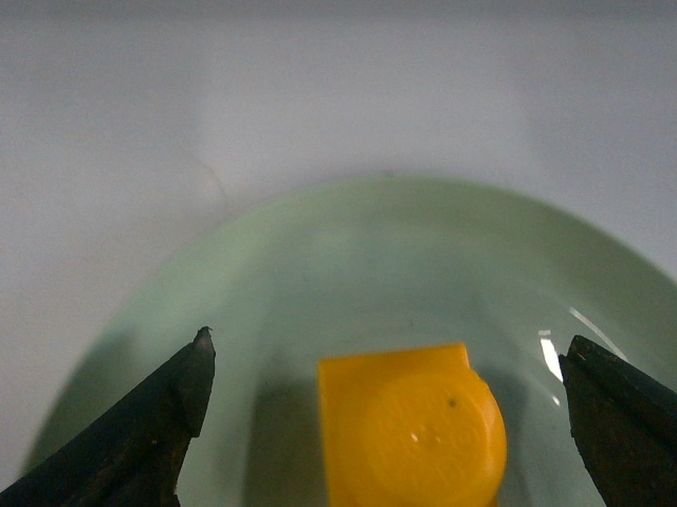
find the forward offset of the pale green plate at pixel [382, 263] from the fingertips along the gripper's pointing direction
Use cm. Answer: 3.8cm
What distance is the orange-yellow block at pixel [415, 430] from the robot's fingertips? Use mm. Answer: 22mm
